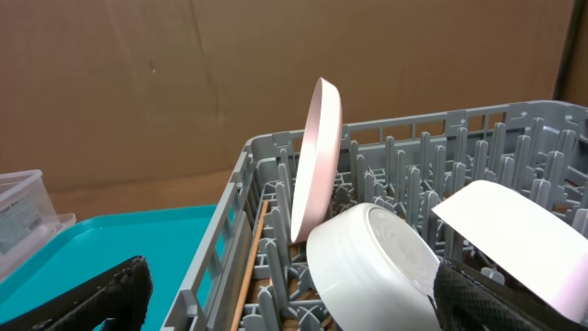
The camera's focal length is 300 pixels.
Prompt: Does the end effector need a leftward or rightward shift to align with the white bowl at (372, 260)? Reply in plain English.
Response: Right, I think.

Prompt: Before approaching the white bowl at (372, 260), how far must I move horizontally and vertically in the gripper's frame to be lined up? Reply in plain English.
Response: Shift 51 mm right and 64 mm down.

